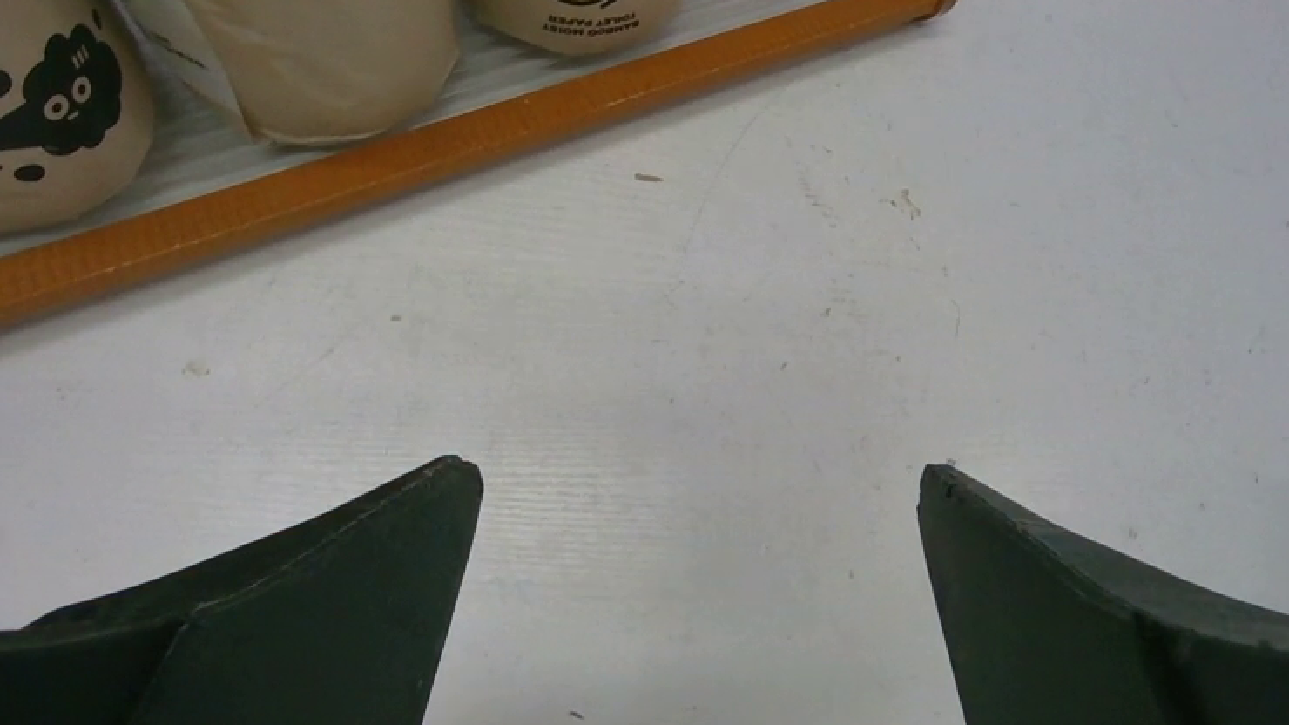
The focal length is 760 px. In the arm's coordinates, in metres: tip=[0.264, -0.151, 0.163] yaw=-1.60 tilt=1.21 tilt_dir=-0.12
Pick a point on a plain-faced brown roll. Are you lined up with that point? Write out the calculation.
Plain-faced brown roll: pixel (310, 46)
Spot straight below the gripper: (611, 553)
Offset right in the picture ~ -0.112 m
Offset up in the picture ~ 0.145 m
Picture right, in the arm's axes = (cos(yaw), sin(yaw)) = (cos(-1.60), sin(-1.60)) = (-0.029, -1.000)
Picture up, in the arm's axes = (-sin(yaw), cos(yaw)) = (1.000, -0.029)
Move = offset right * picture right + offset up * picture up = -0.112 * (-0.029, -1.000) + 0.145 * (1.000, -0.029) = (0.148, 0.108) m
New position = tip + move = (0.264, -0.151) + (0.148, 0.108) = (0.412, -0.043) m
Length of the move = sqrt(0.148**2 + 0.108**2) = 0.183 m
Lined up (within 0.02 m)? 0.183 >= 0.02, so no
